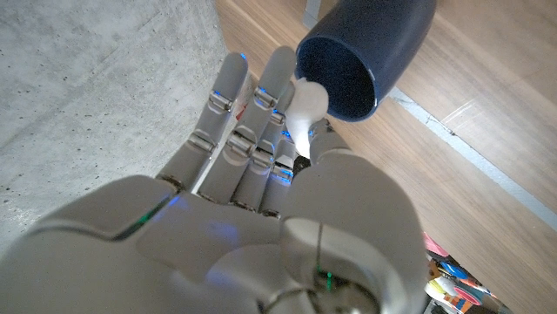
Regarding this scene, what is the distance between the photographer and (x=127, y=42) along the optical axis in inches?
12.90

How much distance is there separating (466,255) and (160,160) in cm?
84.2

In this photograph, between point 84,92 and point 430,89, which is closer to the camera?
point 430,89

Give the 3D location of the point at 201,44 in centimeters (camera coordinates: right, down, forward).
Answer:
(-17.3, -25.4, 45.5)

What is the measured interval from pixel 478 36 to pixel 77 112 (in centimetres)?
54.5

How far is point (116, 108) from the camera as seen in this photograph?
0.391 metres

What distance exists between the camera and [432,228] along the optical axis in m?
0.430

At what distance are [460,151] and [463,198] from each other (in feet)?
0.338

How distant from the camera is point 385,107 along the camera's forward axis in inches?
11.00

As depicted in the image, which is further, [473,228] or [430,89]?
[473,228]

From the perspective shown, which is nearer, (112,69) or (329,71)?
(329,71)

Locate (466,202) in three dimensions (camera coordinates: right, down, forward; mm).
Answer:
(299, 59, 301)

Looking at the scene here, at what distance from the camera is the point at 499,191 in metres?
0.247

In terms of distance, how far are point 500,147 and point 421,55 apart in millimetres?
127

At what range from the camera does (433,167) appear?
0.296m

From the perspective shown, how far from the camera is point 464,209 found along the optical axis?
1.036 feet

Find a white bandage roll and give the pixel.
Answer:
(306,108)

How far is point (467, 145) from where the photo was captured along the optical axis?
0.760 feet
